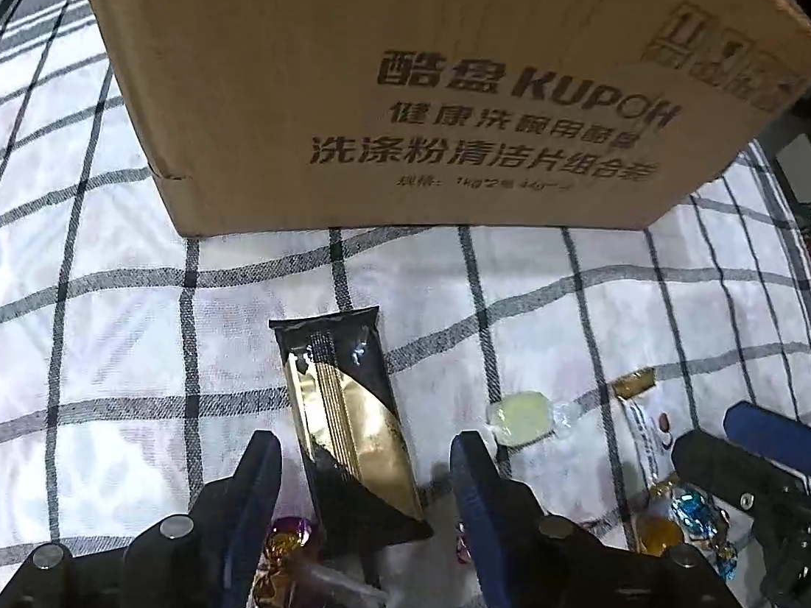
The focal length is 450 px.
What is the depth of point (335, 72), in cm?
9.9
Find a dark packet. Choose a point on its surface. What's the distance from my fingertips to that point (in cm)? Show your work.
Where the fingertips would meet: at (364, 445), depth ≈ 13.1 cm
Dark packet: at (356, 456), depth ≈ 14.8 cm
Ahead = object depth − fingertip depth = 14.8 − 13.1 = 1.7 cm
Right of the fingertips ≈ -0.3 cm
Down from the fingertips ≈ 0.9 cm
Total distance = √(ahead² + right² + down²) = √(1.7² + (-0.3)² + 0.9²) = 1.9 cm
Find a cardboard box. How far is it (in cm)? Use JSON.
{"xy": [348, 24], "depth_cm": 8.5}
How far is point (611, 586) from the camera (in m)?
0.06
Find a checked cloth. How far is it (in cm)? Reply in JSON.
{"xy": [53, 366], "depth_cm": 15.2}
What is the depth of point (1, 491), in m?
0.13
